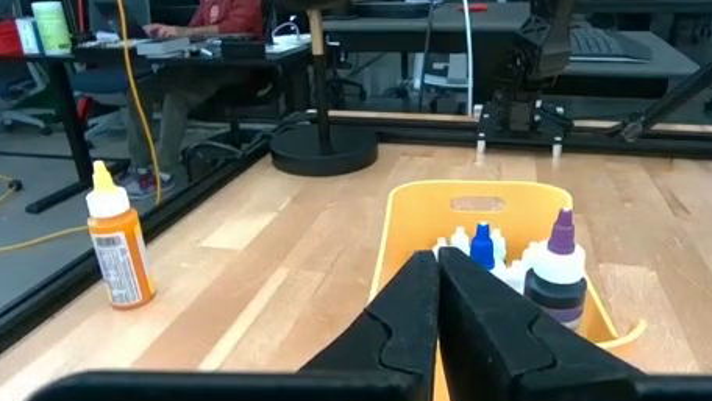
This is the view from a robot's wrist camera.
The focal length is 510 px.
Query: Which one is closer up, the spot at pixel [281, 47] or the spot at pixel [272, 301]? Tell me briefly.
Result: the spot at pixel [272, 301]
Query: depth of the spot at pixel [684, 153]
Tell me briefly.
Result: It's 27 inches away.
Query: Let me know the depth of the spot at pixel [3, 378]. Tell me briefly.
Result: Around 14 inches.
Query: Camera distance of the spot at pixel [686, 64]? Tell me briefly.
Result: 39 inches or so.
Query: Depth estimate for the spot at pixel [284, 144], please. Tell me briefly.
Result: Around 28 inches.
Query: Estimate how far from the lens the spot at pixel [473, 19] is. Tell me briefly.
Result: Close to 43 inches.
